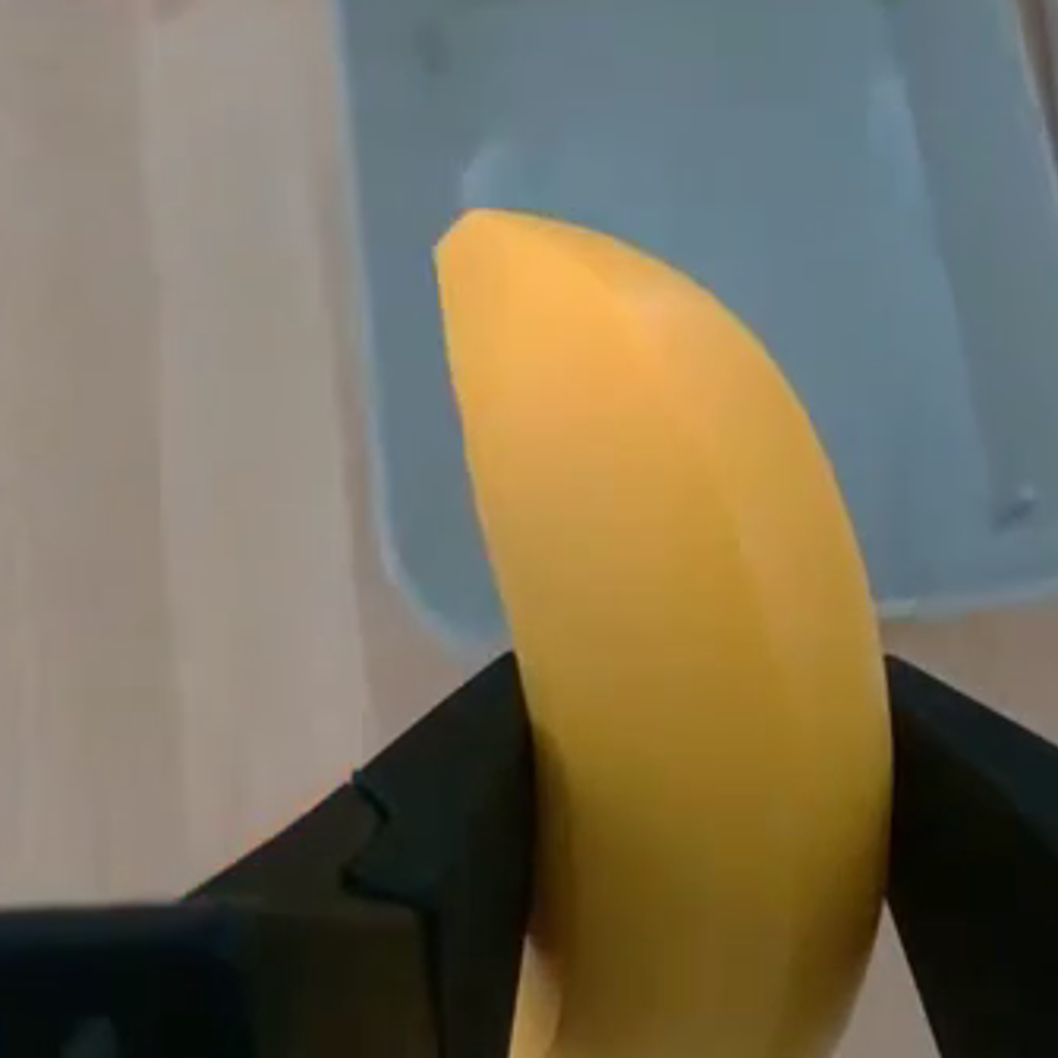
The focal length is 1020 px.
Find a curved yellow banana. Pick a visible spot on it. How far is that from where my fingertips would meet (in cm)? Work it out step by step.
Where the fingertips would meet: pixel (717, 711), depth ≈ 11.0 cm
Curved yellow banana: pixel (681, 571), depth ≈ 8.0 cm
Ahead = object depth - fingertip depth = 8.0 - 11.0 = -3.0 cm
Right of the fingertips ≈ -0.5 cm
Down from the fingertips ≈ -1.6 cm
Straight-line distance = √(ahead² + right² + down²) = √((-3.0)² + (-0.5)² + (-1.6)²) = 3.4 cm
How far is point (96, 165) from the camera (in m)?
0.272
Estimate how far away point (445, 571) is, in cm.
18.6
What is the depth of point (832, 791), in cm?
8.0
